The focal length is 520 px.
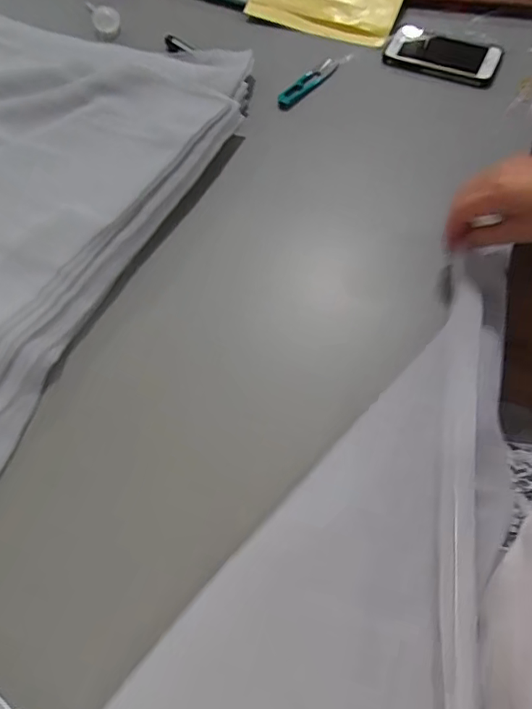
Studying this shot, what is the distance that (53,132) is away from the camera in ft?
1.877

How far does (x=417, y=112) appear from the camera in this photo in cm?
63.5

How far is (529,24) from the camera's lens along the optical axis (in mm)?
636

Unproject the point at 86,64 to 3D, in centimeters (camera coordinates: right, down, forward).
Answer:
(-21.1, -34.2, 61.2)

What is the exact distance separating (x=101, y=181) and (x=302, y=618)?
45.1cm

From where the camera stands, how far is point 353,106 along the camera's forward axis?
64.3 cm

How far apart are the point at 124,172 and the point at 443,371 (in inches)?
14.94

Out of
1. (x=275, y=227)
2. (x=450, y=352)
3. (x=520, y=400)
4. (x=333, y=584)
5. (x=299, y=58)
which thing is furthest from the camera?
(x=520, y=400)

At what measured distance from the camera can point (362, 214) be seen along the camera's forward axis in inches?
29.83

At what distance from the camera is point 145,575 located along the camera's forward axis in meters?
0.528

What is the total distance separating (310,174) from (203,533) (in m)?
0.481

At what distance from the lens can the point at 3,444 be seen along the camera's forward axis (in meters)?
0.467

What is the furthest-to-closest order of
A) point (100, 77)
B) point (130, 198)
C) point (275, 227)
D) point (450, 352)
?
point (275, 227), point (100, 77), point (130, 198), point (450, 352)

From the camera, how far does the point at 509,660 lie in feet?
1.042

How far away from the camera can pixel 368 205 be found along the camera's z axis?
2.449 feet

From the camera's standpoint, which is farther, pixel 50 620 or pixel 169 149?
pixel 169 149

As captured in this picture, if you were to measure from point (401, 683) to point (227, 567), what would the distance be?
0.135 meters

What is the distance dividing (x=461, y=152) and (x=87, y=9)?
53.6 centimetres

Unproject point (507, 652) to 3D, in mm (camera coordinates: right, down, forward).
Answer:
(147, 180, 321)

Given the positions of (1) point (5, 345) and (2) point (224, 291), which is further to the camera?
(2) point (224, 291)

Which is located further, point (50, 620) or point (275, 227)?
point (275, 227)

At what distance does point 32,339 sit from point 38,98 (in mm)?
297

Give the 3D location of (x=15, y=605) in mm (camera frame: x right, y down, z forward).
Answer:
(-208, 208, 456)
